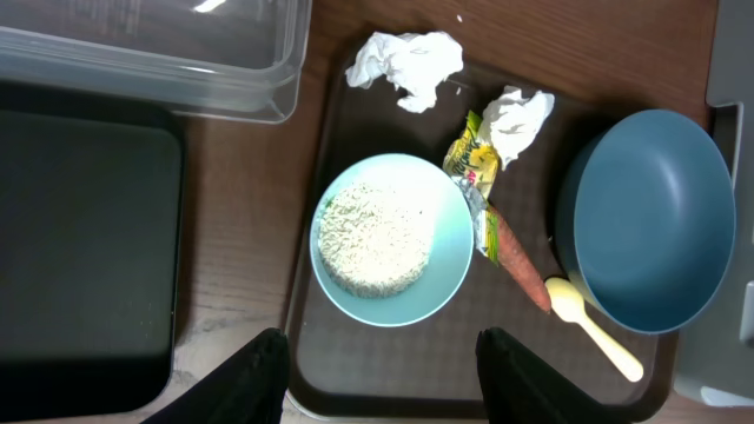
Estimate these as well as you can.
- How far ahead of your fingertips is the bowl at (402,310), counting only the way the gripper faces, in centimetres?
- ~15 centimetres
- how much to nudge the hand left or right for the bowl at (402,310)
[centimetres]
- Right 2 centimetres
- What depth would a depth sensor at the camera report for the yellow spoon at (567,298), in centimetres?
- ~35 centimetres
- The yellow spoon sideways from the fingers: how far, in centimetres?
- Right 17 centimetres
